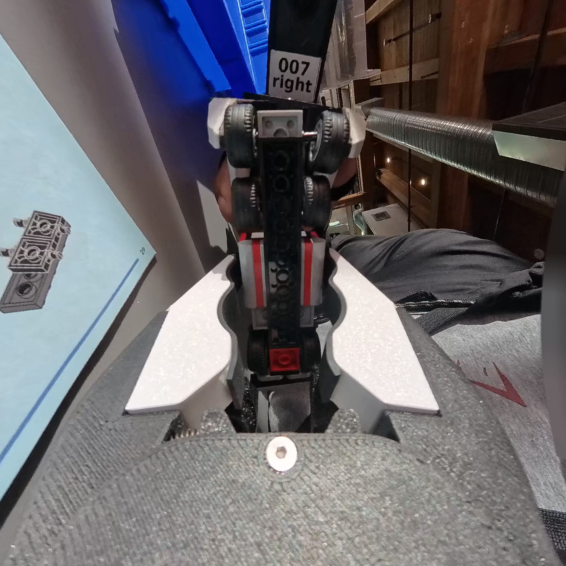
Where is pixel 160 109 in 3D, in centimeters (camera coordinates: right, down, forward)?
(-8.2, -11.6, 16.9)

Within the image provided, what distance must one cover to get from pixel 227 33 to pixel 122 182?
7.71 inches

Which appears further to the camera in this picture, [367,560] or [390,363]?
[390,363]

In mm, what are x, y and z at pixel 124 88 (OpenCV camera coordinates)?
(-85, -105, 136)

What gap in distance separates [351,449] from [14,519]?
8.0 centimetres

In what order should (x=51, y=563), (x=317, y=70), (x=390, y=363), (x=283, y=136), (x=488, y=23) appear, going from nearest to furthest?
(x=51, y=563), (x=390, y=363), (x=283, y=136), (x=317, y=70), (x=488, y=23)

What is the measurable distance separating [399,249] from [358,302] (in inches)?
12.32

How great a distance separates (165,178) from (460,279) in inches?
12.53

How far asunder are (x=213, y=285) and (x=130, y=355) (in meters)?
0.040

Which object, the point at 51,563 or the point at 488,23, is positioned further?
the point at 488,23

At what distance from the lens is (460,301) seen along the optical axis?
10.23 inches

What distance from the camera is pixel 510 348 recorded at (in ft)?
0.709

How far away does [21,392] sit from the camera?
0.213 feet

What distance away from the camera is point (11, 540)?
59mm

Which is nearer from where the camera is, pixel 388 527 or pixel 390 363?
pixel 388 527

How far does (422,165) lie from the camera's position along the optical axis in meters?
4.830

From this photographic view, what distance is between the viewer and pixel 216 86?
11.44 inches

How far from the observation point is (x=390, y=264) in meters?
0.360

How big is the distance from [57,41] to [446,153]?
12.018 ft

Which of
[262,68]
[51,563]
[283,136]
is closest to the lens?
[51,563]

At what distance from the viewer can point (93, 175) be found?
102 millimetres

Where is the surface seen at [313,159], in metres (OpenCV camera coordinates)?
(0.012, -0.049, 0.101)

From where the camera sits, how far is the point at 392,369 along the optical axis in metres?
0.072
